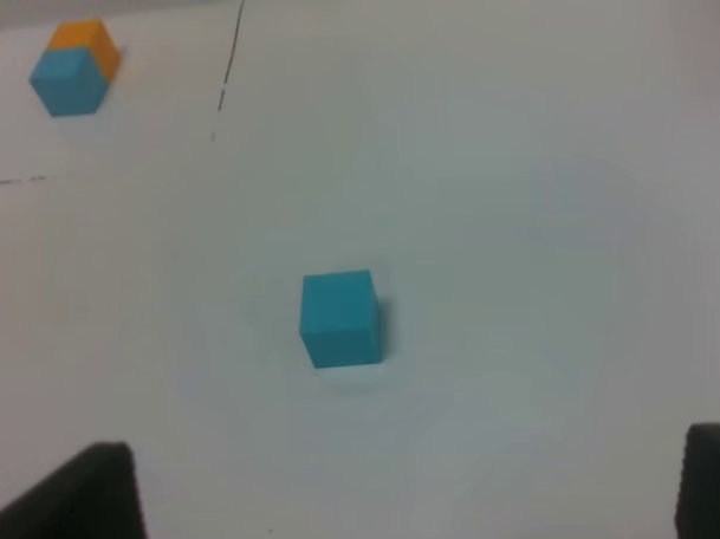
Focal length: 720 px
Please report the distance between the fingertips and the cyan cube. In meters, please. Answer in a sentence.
The straight-line distance between the gripper tips and the cyan cube is 0.273 metres.

